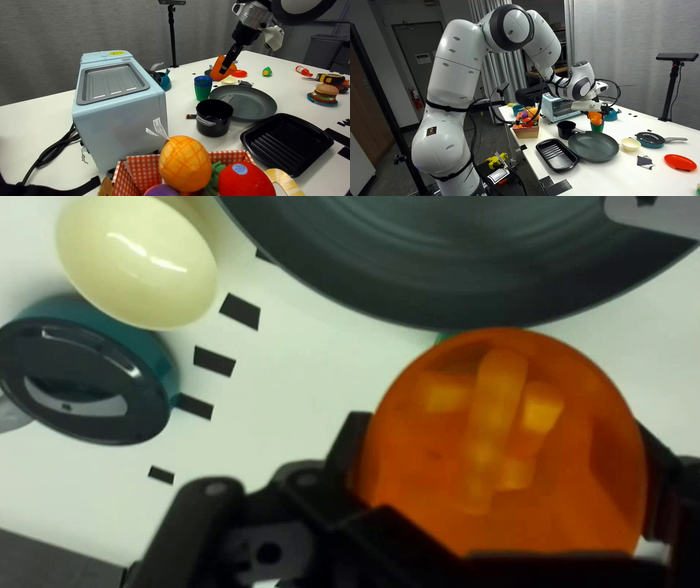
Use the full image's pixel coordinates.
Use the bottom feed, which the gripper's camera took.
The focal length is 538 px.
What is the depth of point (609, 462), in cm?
14.1
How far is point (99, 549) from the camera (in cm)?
56.5
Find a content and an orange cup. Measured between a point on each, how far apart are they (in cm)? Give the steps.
Content: pixel (495, 390), depth: about 14.1 cm
Orange cup: pixel (557, 506), depth: about 14.3 cm
Gap in the image plane: about 3.5 cm
Depth gap = 14.3 - 14.1 = 0.2 cm
Total distance = sqrt(gap in the image plane^2 + depth gap^2) = sqrt(3.5^2 + 0.2^2) = 3.5 cm
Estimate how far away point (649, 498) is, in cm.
13.8
